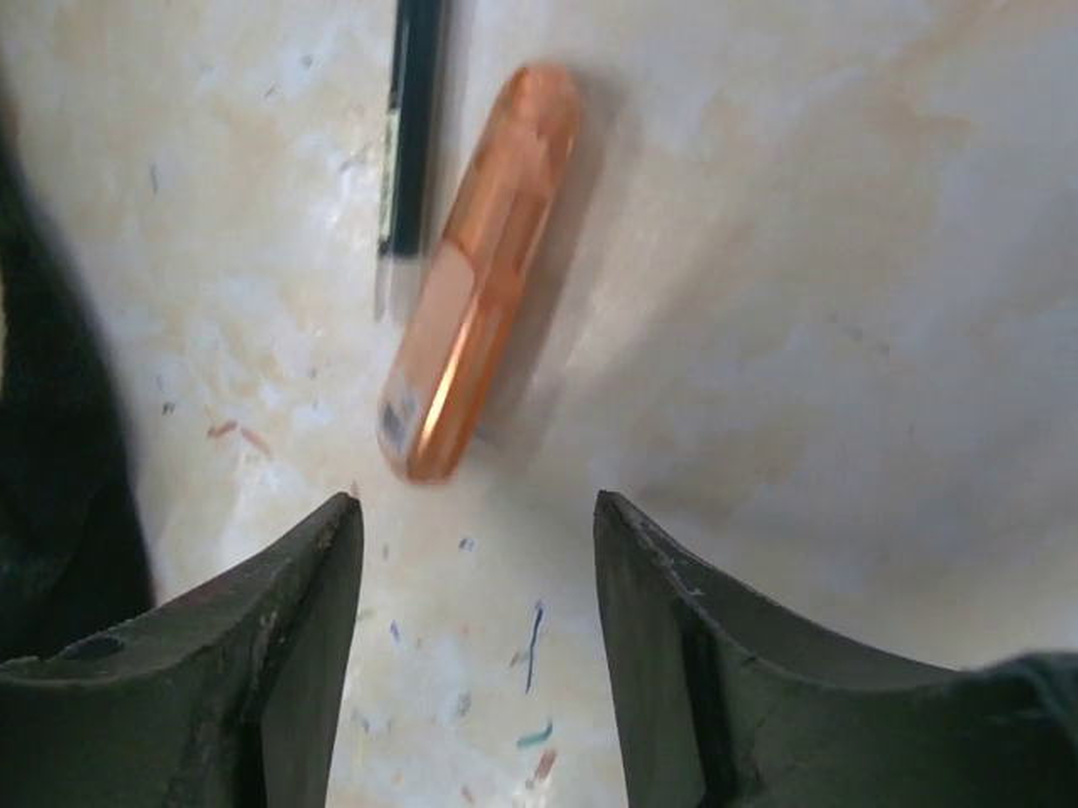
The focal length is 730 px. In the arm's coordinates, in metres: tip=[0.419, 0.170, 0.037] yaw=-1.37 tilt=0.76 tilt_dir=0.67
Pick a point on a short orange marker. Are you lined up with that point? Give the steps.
Short orange marker: pixel (484, 271)
Going straight down, the gripper lands at: (512, 484)
Error right in the image: about -0.001 m
Error up in the image: about 0.047 m
Image right, in the arm's axes = (cos(yaw), sin(yaw)) = (cos(-1.37), sin(-1.37)) = (0.199, -0.980)
Image up, in the arm's axes = (-sin(yaw), cos(yaw)) = (0.980, 0.199)
Move = error right * image right + error up * image up = -0.001 * (0.199, -0.980) + 0.047 * (0.980, 0.199) = (0.046, 0.010) m
Goal = tip + move = (0.419, 0.170) + (0.046, 0.010) = (0.465, 0.180) m
Distance to move = sqrt(0.046^2 + 0.010^2) = 0.047 m
Lined up (within 0.02 m)? 0.047 >= 0.02, so no
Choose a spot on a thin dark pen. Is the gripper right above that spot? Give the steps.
Thin dark pen: pixel (413, 125)
Going straight down, the gripper lands at: (512, 484)
Error right in the image: about -0.020 m
Error up in the image: about 0.077 m
Image right, in the arm's axes = (cos(yaw), sin(yaw)) = (cos(-1.37), sin(-1.37)) = (0.199, -0.980)
Image up, in the arm's axes = (-sin(yaw), cos(yaw)) = (0.980, 0.199)
Move = error right * image right + error up * image up = -0.020 * (0.199, -0.980) + 0.077 * (0.980, 0.199) = (0.071, 0.035) m
Goal = tip + move = (0.419, 0.170) + (0.071, 0.035) = (0.490, 0.205) m
Distance to move = sqrt(0.071^2 + 0.035^2) = 0.079 m
Lined up (within 0.02 m)? 0.079 >= 0.02, so no
